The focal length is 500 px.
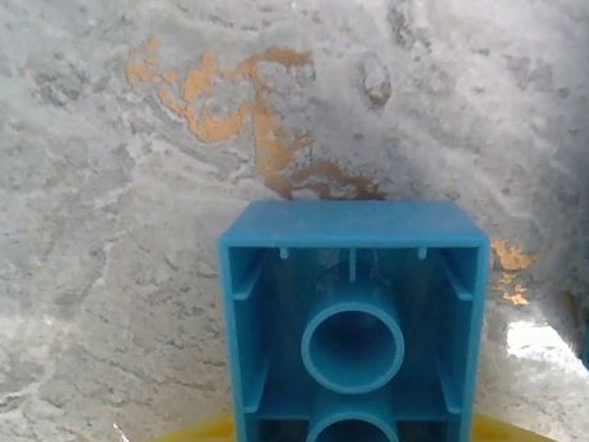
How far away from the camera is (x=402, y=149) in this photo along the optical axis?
0.08 meters

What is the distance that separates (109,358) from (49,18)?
56mm

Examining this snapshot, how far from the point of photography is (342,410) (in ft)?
0.21

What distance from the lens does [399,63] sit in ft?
0.25

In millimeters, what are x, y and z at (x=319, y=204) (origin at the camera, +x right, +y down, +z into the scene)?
(4, -2, 75)

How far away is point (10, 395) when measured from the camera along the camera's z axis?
9.5 cm

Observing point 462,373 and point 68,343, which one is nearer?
point 462,373

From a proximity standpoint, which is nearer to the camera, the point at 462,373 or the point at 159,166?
the point at 462,373

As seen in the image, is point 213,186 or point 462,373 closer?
point 462,373

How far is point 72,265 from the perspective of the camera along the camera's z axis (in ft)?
0.29

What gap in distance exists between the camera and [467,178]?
78 millimetres

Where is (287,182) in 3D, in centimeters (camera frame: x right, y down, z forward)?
(-0.1, -0.6, 8.1)

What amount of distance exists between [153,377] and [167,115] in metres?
0.05

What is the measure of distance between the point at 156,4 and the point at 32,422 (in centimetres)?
7.8

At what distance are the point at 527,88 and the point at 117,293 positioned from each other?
7.5 centimetres

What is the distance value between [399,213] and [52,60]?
5.6 centimetres

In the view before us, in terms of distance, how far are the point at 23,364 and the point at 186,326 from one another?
3.1 cm

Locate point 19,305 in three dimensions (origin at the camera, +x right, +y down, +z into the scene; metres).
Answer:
(-0.047, 0.015, 0.090)

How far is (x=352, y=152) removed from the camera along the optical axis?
79mm

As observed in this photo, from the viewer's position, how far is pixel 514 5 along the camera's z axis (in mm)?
71

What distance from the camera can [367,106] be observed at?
77 millimetres
